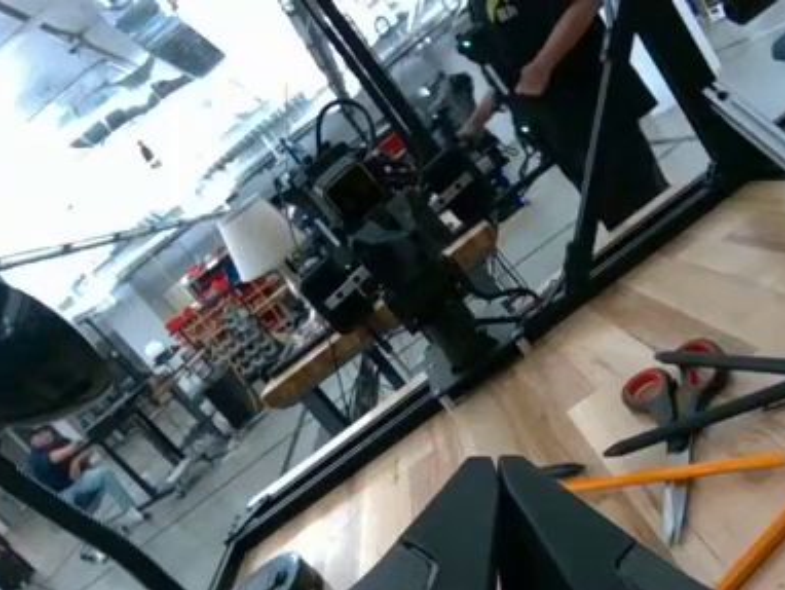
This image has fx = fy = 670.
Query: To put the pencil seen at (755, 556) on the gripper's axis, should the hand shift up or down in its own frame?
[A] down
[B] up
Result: A
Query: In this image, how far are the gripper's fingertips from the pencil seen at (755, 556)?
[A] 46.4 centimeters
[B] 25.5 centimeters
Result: B
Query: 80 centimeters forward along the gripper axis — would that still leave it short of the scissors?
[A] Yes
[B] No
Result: B
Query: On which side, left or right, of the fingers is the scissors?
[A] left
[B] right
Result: B
